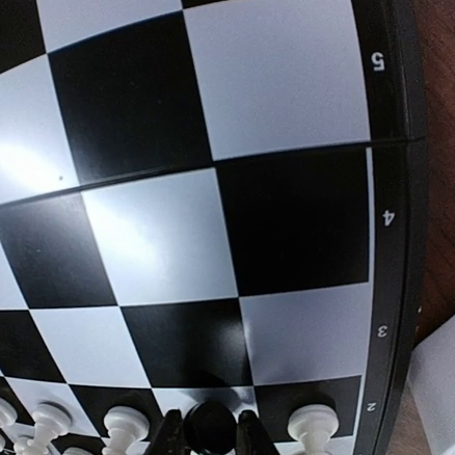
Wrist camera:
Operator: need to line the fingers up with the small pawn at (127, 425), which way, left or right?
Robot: left
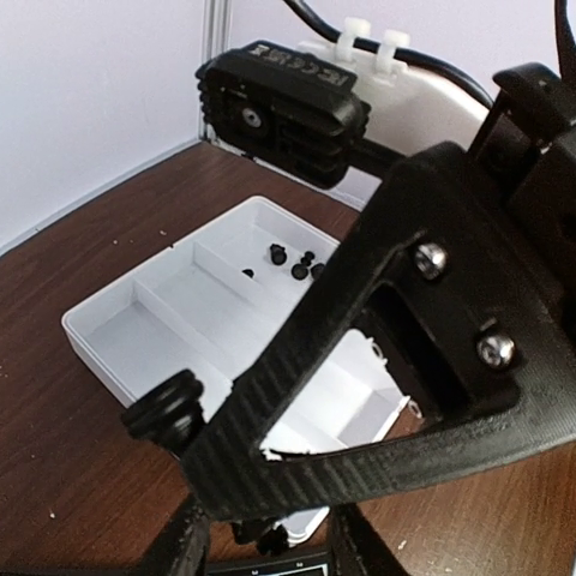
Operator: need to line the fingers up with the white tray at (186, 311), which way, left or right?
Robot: left
